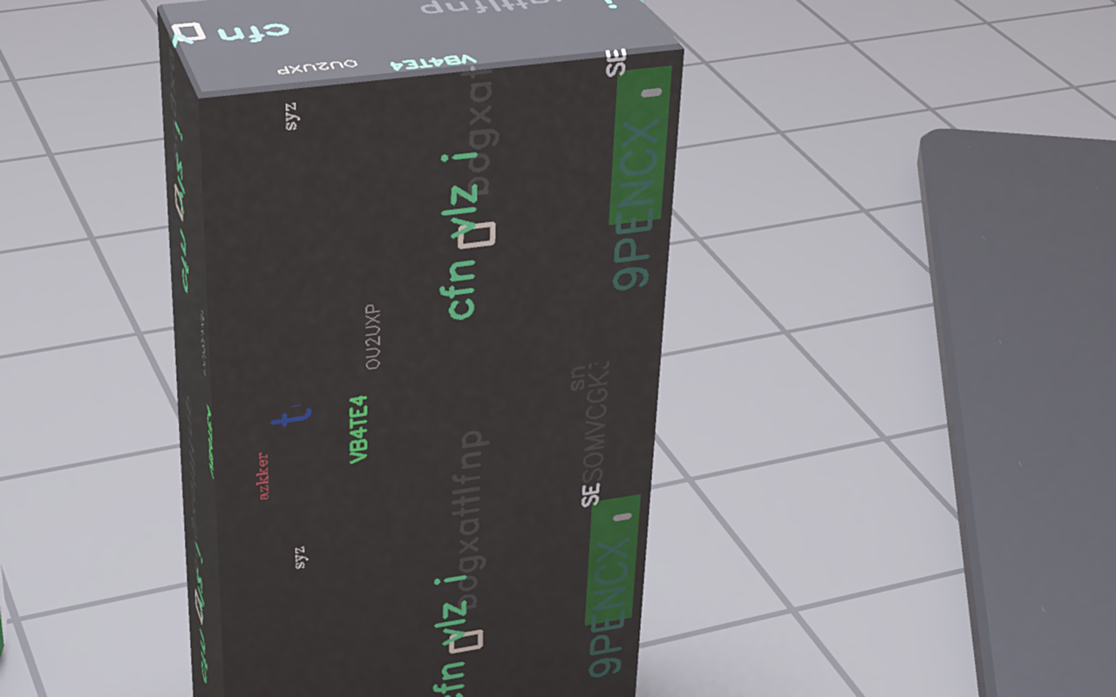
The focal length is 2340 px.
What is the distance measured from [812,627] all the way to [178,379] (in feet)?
0.577

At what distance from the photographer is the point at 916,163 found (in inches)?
30.87

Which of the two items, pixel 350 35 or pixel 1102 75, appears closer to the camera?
pixel 350 35

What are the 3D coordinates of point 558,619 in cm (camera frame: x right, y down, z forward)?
(0.0, 5.7, 49.7)

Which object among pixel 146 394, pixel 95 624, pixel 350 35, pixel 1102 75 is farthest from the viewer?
pixel 1102 75

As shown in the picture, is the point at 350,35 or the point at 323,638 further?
the point at 323,638

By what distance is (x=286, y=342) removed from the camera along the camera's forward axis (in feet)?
1.442

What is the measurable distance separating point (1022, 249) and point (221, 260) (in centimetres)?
34.9

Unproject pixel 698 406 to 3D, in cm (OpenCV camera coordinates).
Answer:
(3.9, 1.6, 65.1)

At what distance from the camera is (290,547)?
46.5 centimetres

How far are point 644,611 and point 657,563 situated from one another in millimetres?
20

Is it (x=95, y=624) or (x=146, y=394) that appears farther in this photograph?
(x=146, y=394)

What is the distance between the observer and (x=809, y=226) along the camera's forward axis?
74.3 cm

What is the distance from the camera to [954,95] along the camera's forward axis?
83.1 cm

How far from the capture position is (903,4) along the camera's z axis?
89.8 cm

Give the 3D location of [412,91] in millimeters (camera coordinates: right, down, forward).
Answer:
(-26, -46, 421)

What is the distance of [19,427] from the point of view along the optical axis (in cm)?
62.8

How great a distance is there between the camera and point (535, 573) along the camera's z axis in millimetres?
488

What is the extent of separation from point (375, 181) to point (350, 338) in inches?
1.31

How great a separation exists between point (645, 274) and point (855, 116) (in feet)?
1.218

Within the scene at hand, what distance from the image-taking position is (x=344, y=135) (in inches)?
16.58

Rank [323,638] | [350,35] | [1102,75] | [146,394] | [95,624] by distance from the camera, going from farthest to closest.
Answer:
[1102,75]
[146,394]
[95,624]
[323,638]
[350,35]
